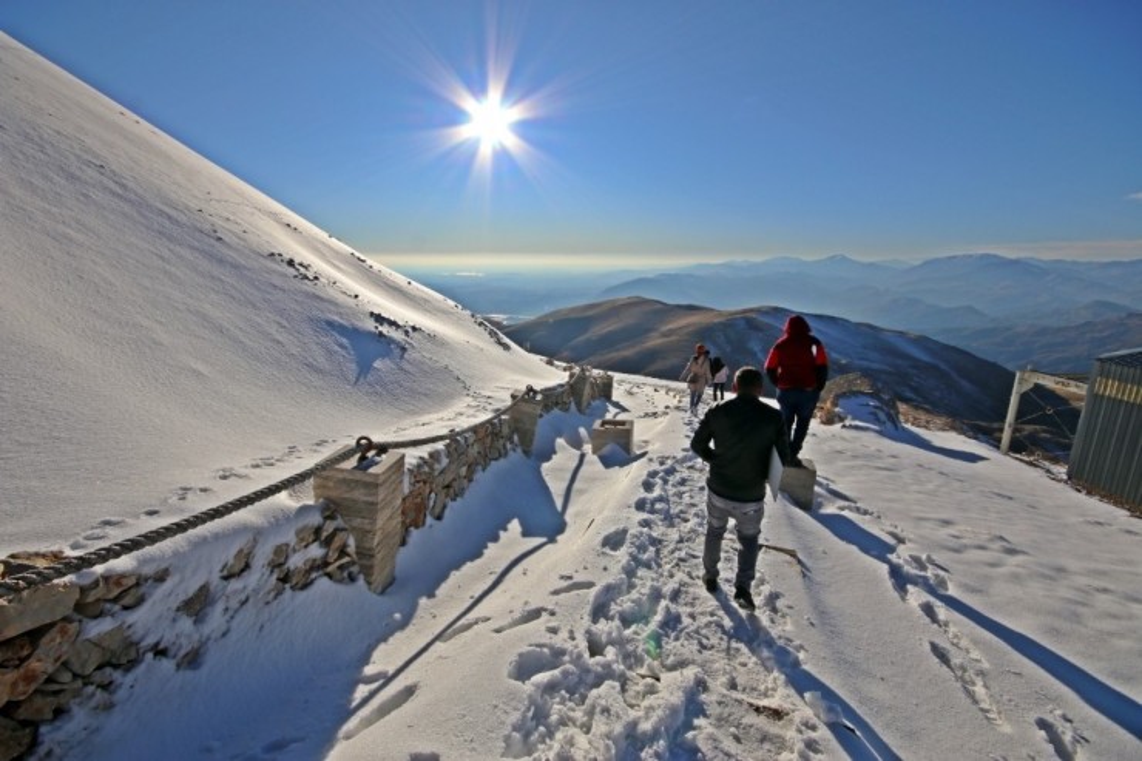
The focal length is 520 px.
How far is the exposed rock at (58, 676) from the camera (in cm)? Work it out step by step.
Opposite edges: (47, 676), (75, 679)
Actual size ≈ 13.2 cm
Size in pixels = √((75 - 47)² + (679 - 676)²) = 28 px
Depth = focal length · actual size / size in pixels = 520 · 13.2 / 28 = 245.1 cm
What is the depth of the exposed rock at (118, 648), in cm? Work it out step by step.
Opposite edges: (109, 629), (127, 664)
Actual size ≈ 20.9 cm
Size in pixels = √((127 - 109)² + (664 - 629)²) = 39 px
Depth = focal length · actual size / size in pixels = 520 · 20.9 / 39 = 278.7 cm
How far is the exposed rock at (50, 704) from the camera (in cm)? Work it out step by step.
Opposite edges: (18, 721), (82, 682)
Actual size ≈ 35.7 cm
Size in pixels = √((82 - 18)² + (721 - 682)²) = 75 px
Depth = focal length · actual size / size in pixels = 520 · 35.7 / 75 = 247.5 cm
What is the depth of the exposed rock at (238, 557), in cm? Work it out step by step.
Opposite edges: (256, 537), (221, 578)
Actual size ≈ 35.3 cm
Size in pixels = √((256 - 221)² + (578 - 537)²) = 54 px
Depth = focal length · actual size / size in pixels = 520 · 35.3 / 54 = 339.9 cm
